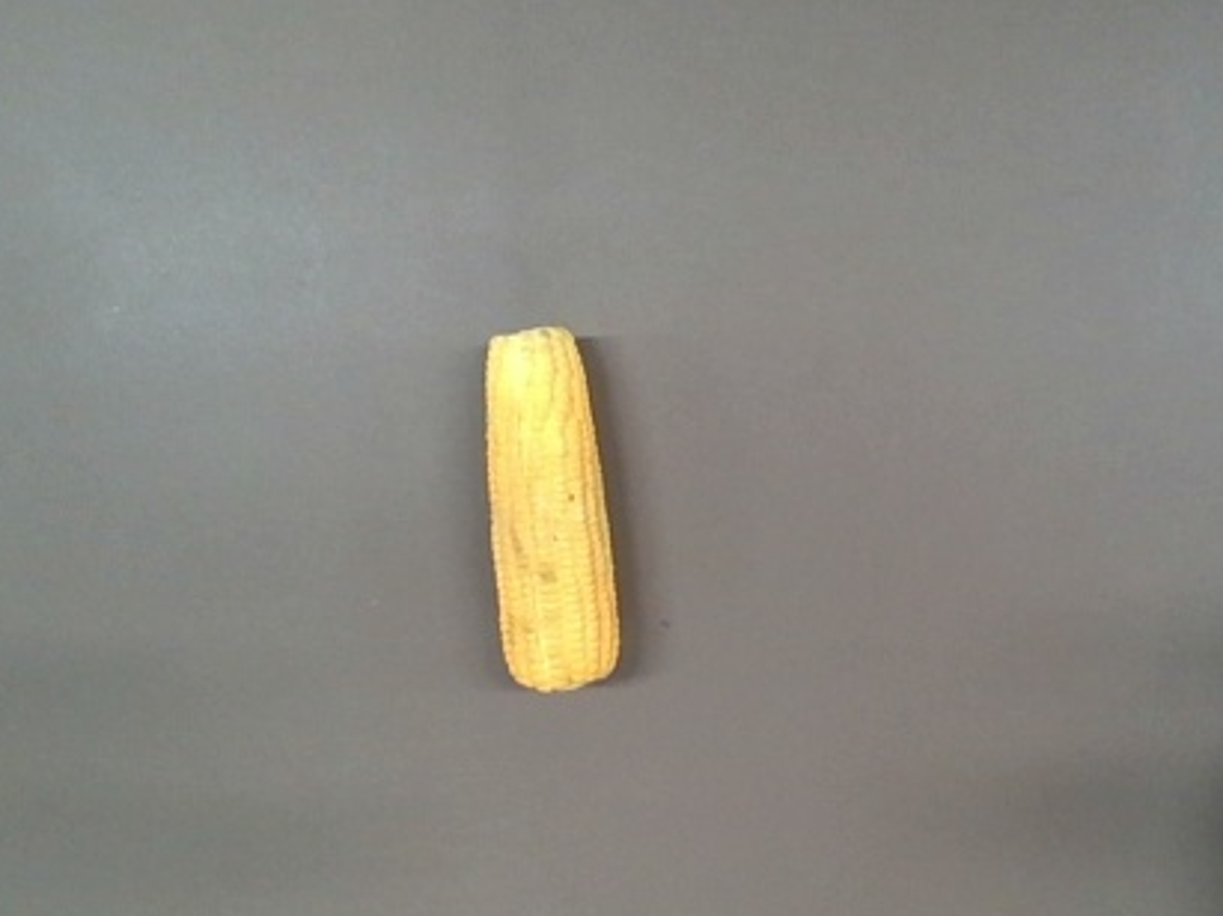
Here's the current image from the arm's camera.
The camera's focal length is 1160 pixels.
Prompt: How big is the corn along its longest side?
Response: 14.8 cm.

Prompt: Hey, how wide's the corn?
Response: 4.7 cm.

Prompt: What is the depth value of the corn?
Response: 46.9 cm.

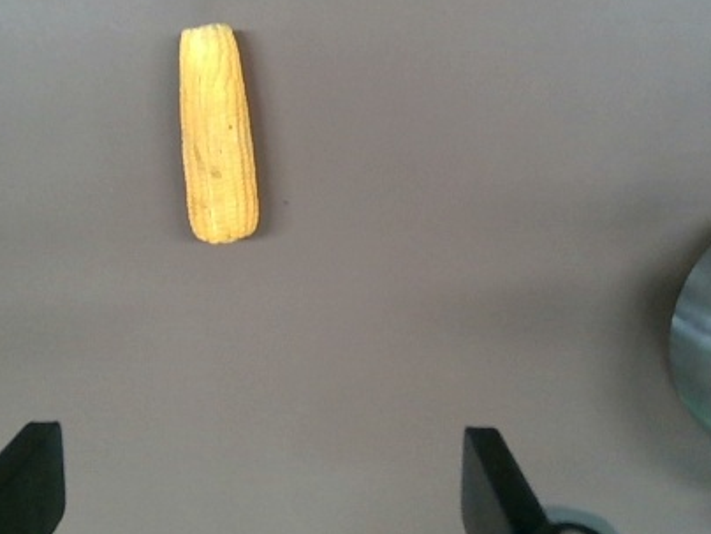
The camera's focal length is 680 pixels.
Prompt: What is the depth value of the corn?
Response: 47.5 cm.

